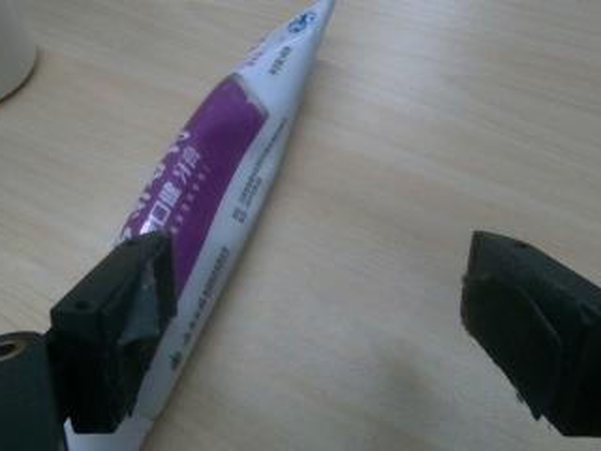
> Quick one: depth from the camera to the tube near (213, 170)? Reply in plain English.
The depth is 13.0 cm.
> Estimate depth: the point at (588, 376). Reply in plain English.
6.5 cm, roughly.
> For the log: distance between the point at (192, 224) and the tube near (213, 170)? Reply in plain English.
Around 2.1 cm, point to point.
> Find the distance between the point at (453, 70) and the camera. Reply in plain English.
The point at (453, 70) sits about 19.9 cm away.
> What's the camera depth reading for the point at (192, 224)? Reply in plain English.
The point at (192, 224) sits about 12.0 cm away.
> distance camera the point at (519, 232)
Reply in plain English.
15.3 cm.
